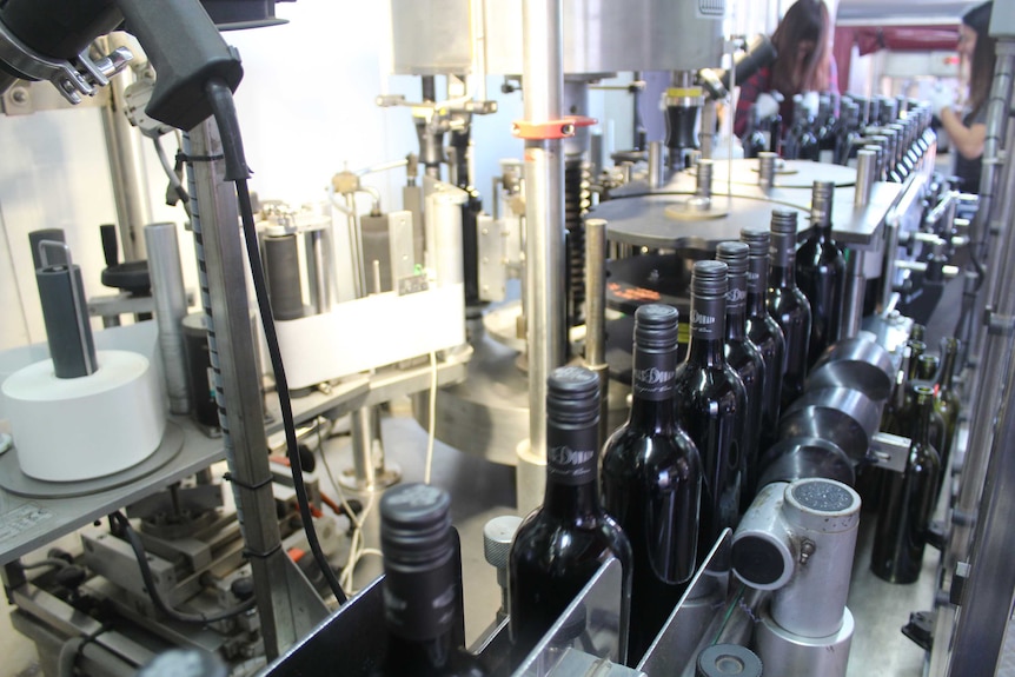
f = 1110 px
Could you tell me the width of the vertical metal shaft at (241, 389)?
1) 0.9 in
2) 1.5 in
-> 2
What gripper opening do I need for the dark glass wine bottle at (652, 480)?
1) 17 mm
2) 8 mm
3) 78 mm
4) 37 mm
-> 3
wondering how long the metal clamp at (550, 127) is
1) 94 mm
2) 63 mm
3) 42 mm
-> 1
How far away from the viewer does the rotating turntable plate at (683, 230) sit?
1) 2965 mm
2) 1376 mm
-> 2
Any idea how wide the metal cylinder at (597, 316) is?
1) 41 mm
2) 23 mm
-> 2
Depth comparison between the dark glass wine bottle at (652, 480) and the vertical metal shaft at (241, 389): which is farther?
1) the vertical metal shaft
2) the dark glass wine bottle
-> 1
